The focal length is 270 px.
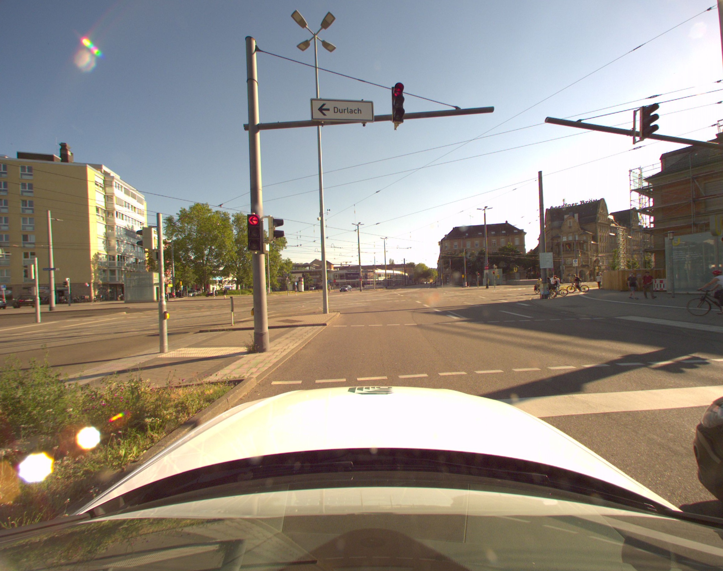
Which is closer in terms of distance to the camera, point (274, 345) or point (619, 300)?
point (274, 345)

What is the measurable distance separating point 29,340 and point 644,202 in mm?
43485

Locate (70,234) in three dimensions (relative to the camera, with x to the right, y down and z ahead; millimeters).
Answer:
(-48662, -8008, 44421)

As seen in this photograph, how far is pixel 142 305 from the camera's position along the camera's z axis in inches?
1197

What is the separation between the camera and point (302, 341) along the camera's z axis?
7.26 m

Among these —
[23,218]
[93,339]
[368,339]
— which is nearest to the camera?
[368,339]

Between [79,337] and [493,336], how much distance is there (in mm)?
14058

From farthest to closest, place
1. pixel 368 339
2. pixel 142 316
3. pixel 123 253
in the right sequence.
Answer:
pixel 123 253
pixel 142 316
pixel 368 339

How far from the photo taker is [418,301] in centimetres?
2209

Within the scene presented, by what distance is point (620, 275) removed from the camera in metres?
26.4

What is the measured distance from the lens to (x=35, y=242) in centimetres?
4313

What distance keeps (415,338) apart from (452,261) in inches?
2965

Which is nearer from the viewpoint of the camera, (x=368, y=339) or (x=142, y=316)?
(x=368, y=339)

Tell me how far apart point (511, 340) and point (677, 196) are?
32.4 meters

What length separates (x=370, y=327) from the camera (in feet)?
32.1

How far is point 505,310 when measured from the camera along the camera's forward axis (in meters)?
15.2

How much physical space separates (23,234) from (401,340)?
6606 centimetres

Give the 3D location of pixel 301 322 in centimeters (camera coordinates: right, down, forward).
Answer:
(-258, 149, 1069)

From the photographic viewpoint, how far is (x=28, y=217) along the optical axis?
141 feet

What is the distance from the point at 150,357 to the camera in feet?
20.8

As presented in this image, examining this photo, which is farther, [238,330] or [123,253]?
[123,253]

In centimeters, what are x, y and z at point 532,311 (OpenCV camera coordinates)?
(882, 146, 1435)

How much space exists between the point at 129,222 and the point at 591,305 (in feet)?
244
